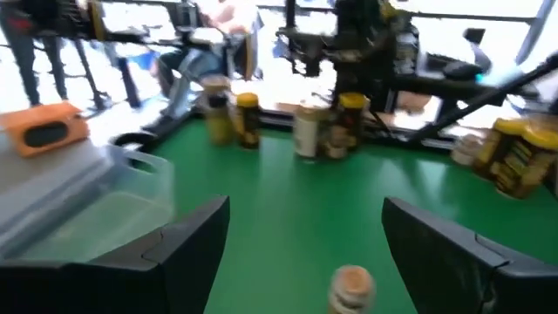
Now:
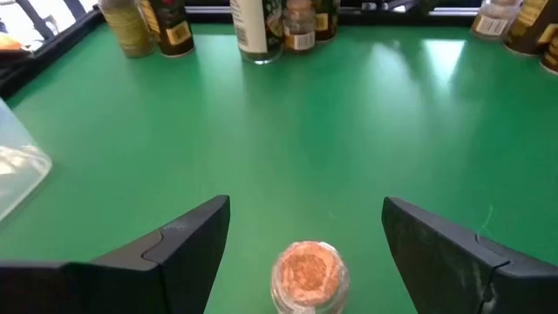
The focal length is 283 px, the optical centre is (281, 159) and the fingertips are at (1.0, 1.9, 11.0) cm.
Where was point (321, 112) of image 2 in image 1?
[348, 199]
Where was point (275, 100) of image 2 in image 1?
[313, 187]
